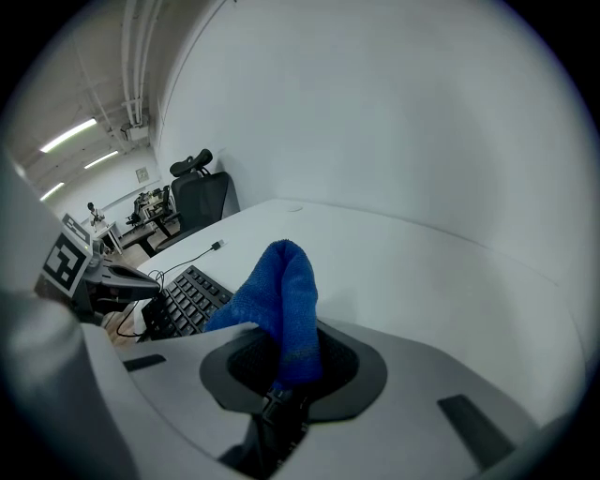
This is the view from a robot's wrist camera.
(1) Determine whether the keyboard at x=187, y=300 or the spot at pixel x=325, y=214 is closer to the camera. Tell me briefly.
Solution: It looks like the keyboard at x=187, y=300 is nearer.
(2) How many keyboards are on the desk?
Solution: One
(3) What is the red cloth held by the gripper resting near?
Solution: The cloth held by the gripper is blue, not red, and it is next to the black item on the desk.
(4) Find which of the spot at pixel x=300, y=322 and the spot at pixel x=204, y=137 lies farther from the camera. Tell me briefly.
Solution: The spot at pixel x=204, y=137 is more distant.
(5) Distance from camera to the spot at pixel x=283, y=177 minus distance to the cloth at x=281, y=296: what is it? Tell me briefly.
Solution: About 470mm further away.
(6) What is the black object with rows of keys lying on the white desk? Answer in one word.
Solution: Keyboard
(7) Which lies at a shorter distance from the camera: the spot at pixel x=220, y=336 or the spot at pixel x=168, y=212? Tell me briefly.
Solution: That would be the spot at pixel x=220, y=336.
